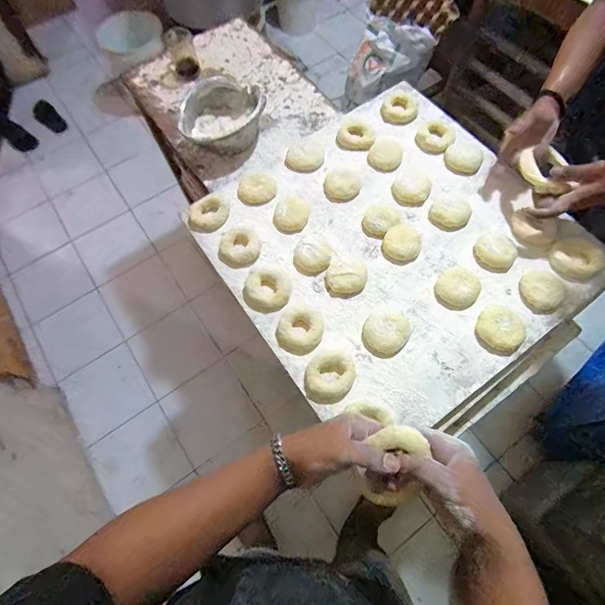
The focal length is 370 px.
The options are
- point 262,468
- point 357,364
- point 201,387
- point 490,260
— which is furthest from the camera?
point 201,387

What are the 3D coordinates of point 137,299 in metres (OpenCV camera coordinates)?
(-0.754, -0.013, 1.681)

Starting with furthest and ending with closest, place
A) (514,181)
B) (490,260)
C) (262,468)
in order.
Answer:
1. (514,181)
2. (490,260)
3. (262,468)

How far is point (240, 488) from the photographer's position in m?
0.401

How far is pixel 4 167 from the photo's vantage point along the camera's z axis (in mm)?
2073

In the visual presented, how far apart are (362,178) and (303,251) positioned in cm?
20.9

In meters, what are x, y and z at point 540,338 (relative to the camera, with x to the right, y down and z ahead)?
(0.383, 0.058, 0.591)

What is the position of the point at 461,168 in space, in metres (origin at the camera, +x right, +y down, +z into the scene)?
(0.319, -0.268, 0.736)

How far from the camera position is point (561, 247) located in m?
0.649

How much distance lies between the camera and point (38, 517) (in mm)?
1025

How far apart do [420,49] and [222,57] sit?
89.7 cm

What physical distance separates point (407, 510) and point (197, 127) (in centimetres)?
134.9

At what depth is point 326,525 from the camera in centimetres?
126.4

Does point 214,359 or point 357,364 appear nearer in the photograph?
point 357,364

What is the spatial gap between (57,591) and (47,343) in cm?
162.0

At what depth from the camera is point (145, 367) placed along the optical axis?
1.567 meters

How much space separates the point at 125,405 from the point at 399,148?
139.6cm

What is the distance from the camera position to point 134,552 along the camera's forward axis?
0.356 meters

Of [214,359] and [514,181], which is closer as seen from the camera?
[514,181]

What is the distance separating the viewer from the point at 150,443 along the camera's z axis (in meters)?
1.463

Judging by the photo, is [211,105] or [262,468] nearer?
[262,468]

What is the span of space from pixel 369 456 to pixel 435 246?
43.2 cm

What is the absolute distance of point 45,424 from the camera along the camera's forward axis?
4.185 ft
